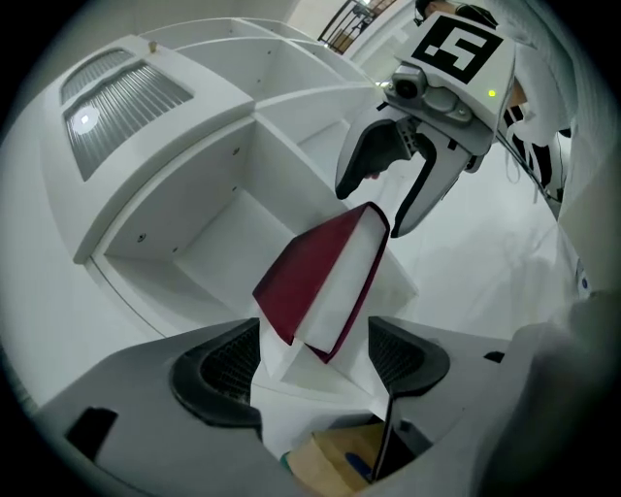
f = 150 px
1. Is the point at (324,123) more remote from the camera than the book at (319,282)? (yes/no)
Yes
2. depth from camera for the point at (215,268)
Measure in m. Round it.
Approximately 0.31 metres
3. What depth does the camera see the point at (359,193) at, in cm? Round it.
Approximately 60 centimetres
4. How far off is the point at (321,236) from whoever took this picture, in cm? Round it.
Approximately 19 centimetres
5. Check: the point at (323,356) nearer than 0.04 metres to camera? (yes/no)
No
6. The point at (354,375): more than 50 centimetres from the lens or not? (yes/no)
No
